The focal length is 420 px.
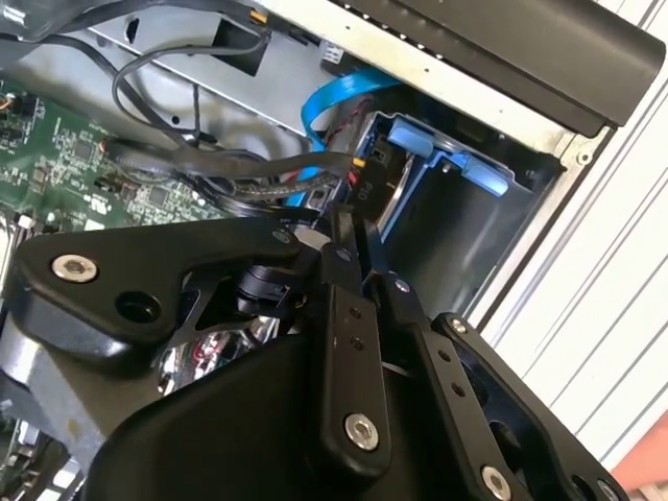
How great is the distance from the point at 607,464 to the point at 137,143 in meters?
0.49

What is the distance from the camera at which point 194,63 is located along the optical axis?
20.1cm

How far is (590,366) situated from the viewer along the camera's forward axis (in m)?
0.35

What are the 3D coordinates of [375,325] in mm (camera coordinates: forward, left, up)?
(94, -10, -17)

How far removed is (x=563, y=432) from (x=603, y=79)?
0.11 m

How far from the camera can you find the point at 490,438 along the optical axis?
75mm

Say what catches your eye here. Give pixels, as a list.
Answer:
- blue ribbon cable [334,99]

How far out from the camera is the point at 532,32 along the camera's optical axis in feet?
0.42

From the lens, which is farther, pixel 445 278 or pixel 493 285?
pixel 445 278

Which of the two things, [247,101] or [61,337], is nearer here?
[61,337]

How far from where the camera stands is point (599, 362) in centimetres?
34.5

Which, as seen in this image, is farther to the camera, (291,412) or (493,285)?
(493,285)

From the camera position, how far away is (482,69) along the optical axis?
132mm

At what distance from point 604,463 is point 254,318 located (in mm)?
429

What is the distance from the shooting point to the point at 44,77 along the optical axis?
29.0 centimetres

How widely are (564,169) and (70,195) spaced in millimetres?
317

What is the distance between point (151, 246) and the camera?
0.09 meters

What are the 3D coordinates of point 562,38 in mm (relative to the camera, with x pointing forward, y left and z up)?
(130, -73, 67)
